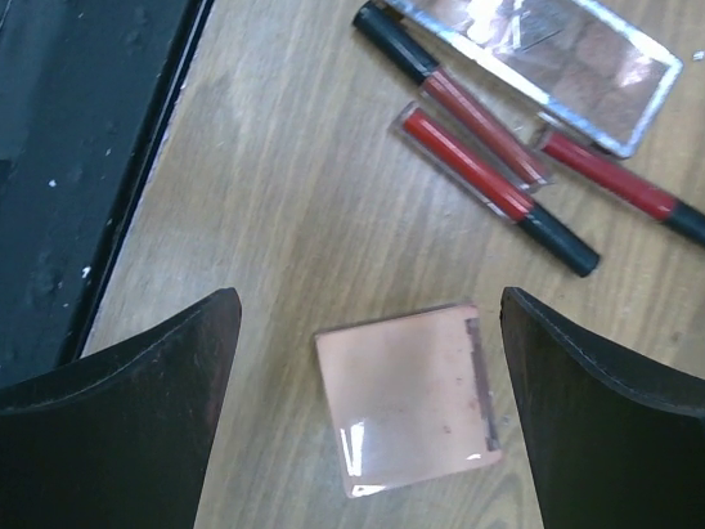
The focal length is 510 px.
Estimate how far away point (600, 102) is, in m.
0.21
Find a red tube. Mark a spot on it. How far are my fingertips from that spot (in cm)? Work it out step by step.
Where the fingertips would meet: pixel (367, 301), depth ≈ 14.9 cm
Red tube: pixel (611, 176), depth ≈ 21.4 cm
Forward = object depth - fingertip depth = 21.4 - 14.9 = 6.5 cm
Right of the fingertips ≈ 10.1 cm
Down from the fingertips ≈ -4.4 cm
Distance = sqrt(forward^2 + right^2 + down^2) = sqrt(6.5^2 + 10.1^2 + (-4.4)^2) = 12.8 cm
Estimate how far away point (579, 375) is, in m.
0.09
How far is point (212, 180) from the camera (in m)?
0.20
